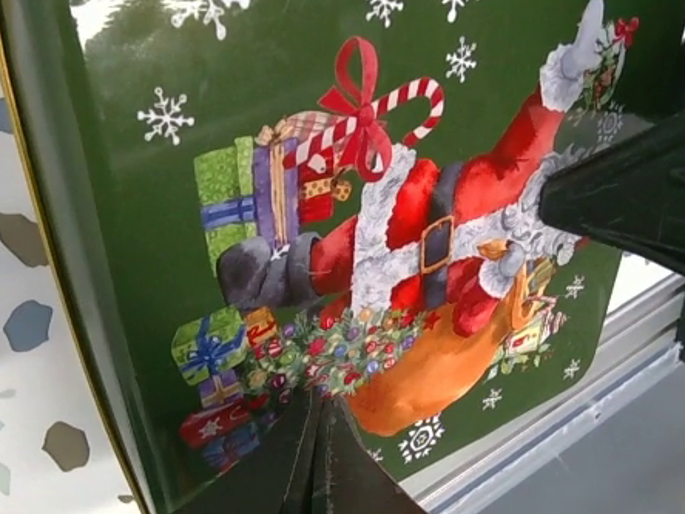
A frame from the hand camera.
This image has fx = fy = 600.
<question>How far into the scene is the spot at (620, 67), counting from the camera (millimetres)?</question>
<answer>It's roughly 162 millimetres from the lens.</answer>
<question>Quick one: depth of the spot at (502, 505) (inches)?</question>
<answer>Looks like 14.2 inches.</answer>
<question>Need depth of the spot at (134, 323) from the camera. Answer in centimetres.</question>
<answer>About 11.1 centimetres from the camera.</answer>
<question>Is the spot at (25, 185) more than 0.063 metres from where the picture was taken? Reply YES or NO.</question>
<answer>YES</answer>
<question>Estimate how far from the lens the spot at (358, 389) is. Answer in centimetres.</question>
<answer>That's 15.8 centimetres.</answer>
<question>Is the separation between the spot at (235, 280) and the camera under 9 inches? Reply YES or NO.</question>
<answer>YES</answer>
